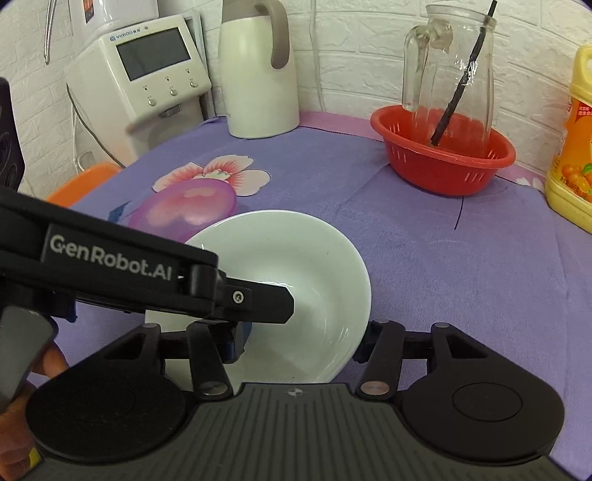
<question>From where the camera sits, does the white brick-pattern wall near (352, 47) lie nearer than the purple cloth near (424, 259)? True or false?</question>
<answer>False</answer>
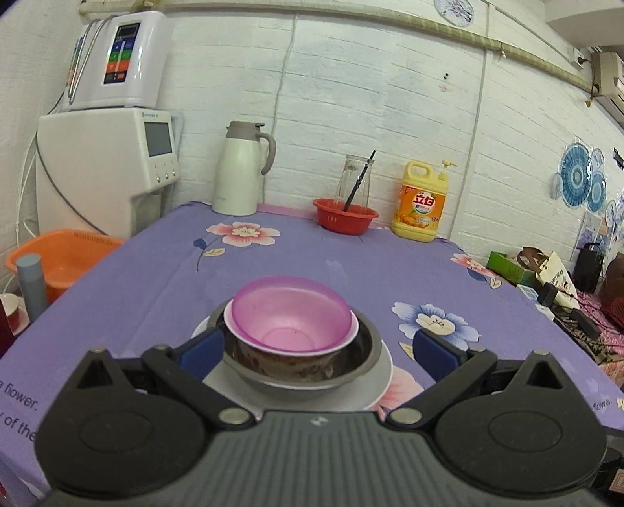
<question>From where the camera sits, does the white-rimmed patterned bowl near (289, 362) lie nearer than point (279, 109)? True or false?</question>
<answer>True</answer>
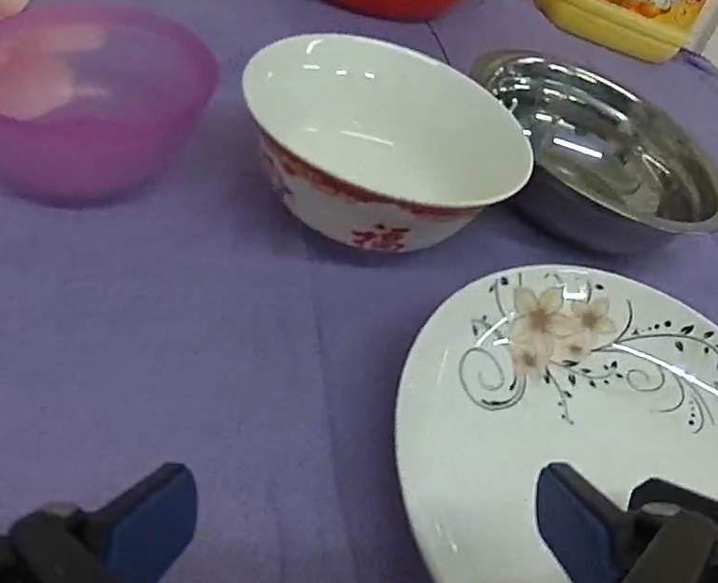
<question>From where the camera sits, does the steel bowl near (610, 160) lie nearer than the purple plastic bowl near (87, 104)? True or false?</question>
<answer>False</answer>
